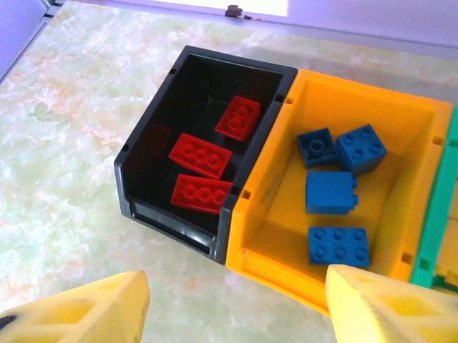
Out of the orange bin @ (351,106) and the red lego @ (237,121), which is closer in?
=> The orange bin.
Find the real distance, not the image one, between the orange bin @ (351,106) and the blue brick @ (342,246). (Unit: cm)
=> Approx. 12.1 centimeters.
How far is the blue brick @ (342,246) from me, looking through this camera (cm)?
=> Approx. 23.6 centimeters.
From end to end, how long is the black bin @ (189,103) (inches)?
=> Approx. 7.2 inches.
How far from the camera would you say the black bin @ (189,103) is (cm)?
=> Approx. 30.9 centimeters.
